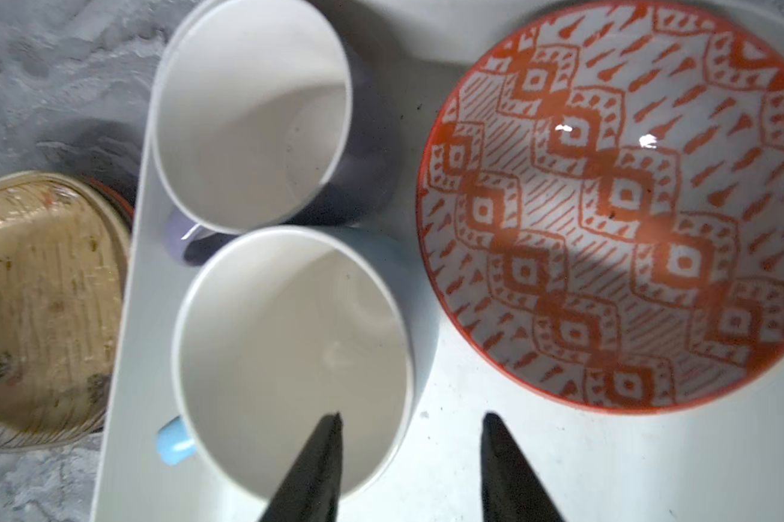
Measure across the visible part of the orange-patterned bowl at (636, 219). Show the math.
Real size ≈ 11.6 cm
Opposite edges: (606, 0), (658, 410)
Size in pixels = sqrt((658 - 606)^2 + (410 - 0)^2) = 413 px
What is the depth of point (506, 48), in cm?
13.3
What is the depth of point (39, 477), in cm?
28.7
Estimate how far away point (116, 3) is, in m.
0.283
